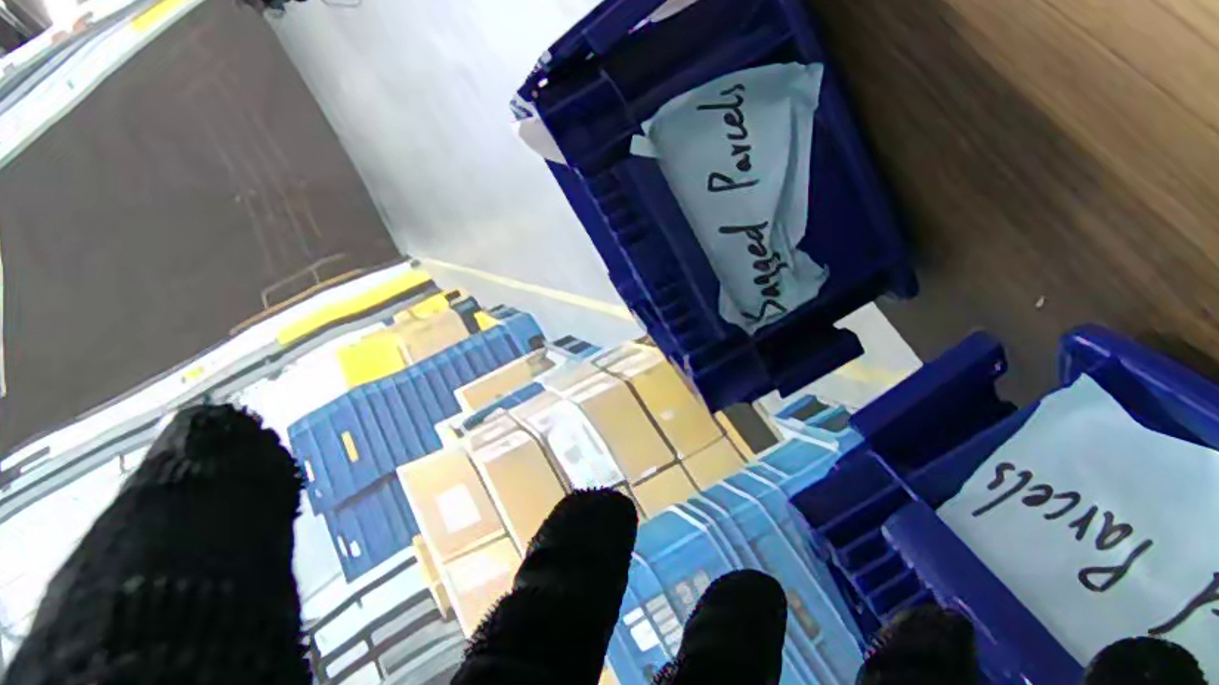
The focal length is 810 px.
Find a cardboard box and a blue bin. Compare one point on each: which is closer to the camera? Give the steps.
Cardboard box: at (446, 495), depth ≈ 61.5 cm
Blue bin: at (624, 59), depth ≈ 39.7 cm
Comparison: 39.7 < 61.5
Closer: blue bin
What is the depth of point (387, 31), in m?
0.894
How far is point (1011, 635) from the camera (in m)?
0.233
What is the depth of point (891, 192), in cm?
43.3
